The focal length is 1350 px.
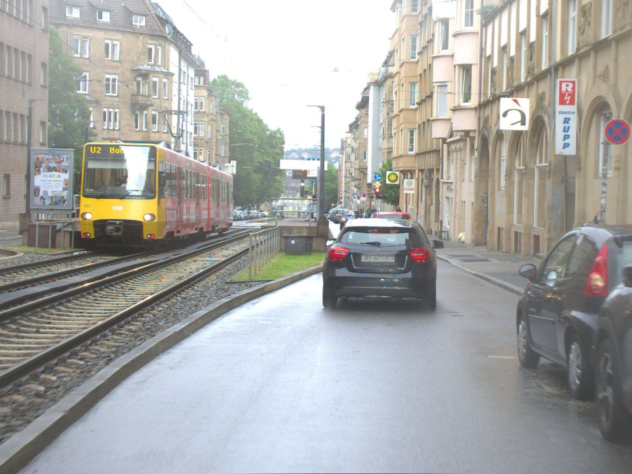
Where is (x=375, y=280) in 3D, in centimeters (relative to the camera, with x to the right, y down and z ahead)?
(89, 64, 2004)

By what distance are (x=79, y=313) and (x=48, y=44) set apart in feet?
199

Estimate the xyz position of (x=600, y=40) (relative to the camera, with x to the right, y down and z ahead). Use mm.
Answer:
(6958, -4771, 32995)

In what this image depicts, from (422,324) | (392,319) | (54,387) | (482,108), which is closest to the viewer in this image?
(54,387)

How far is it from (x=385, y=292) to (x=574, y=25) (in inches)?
748

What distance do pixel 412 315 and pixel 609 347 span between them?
10.7 m

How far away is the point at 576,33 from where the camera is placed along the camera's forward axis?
36836 mm

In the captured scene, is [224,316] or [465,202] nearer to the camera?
[224,316]

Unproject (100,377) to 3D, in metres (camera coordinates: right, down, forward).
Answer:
(-1.91, 1.23, 11.99)

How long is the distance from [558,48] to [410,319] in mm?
22926

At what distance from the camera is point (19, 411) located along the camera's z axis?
34.2 ft

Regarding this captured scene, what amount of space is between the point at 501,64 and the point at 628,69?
24612mm

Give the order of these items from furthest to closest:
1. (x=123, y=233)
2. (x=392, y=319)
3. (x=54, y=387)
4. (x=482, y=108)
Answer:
(x=482, y=108), (x=123, y=233), (x=392, y=319), (x=54, y=387)

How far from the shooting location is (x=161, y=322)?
1838 cm

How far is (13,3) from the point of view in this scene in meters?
69.9

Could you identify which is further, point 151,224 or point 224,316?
point 151,224

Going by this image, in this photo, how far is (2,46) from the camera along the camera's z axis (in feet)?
224

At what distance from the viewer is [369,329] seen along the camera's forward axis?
17568 millimetres

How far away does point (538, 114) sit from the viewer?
139ft

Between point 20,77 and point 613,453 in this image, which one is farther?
point 20,77

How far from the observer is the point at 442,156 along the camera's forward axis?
78.4 meters

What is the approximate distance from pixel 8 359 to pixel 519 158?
34476 millimetres

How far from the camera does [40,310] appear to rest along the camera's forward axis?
19233 millimetres
